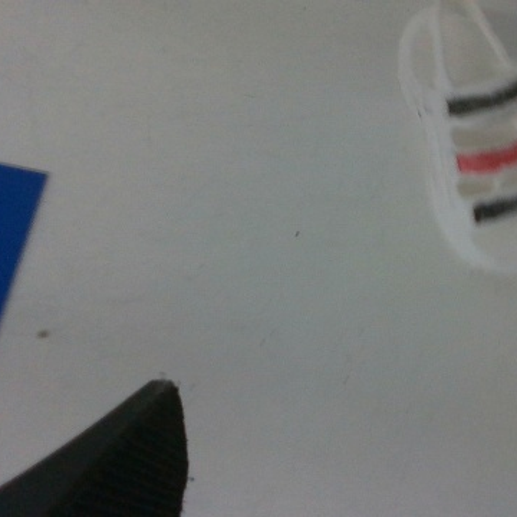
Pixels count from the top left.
How much should the end effector move right or left, up or down, and forward or back to get to the shoe at pixel [484, 160] (mm)? 51 to the right; 13 up; 176 forward
